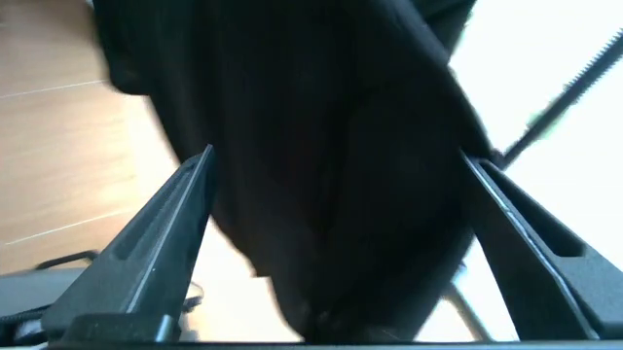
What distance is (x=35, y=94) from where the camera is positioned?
140.8 centimetres

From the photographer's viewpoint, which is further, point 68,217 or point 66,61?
point 66,61

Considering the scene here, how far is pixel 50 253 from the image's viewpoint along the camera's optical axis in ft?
3.445

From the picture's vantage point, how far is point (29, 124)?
1317 millimetres

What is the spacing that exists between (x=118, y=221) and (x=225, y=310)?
517 mm

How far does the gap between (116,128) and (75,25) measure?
840mm

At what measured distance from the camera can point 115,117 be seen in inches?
55.25

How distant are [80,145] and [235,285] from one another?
891 mm

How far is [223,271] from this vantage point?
3.592 feet

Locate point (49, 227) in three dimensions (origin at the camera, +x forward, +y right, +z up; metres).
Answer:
(1.096, -0.913, -0.178)

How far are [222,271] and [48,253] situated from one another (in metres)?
0.584

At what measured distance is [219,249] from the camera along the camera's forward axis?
113.5 centimetres

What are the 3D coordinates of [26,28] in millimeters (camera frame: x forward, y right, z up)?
(1637, -1483, 785)

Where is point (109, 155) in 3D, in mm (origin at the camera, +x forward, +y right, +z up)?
(1291, -823, 92)

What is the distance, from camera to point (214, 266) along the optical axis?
1.099 metres

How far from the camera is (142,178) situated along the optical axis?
1254 millimetres

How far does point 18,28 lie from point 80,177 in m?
1.078

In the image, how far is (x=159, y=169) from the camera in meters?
1.284

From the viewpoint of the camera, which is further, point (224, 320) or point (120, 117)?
point (120, 117)

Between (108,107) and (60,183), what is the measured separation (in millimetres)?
418
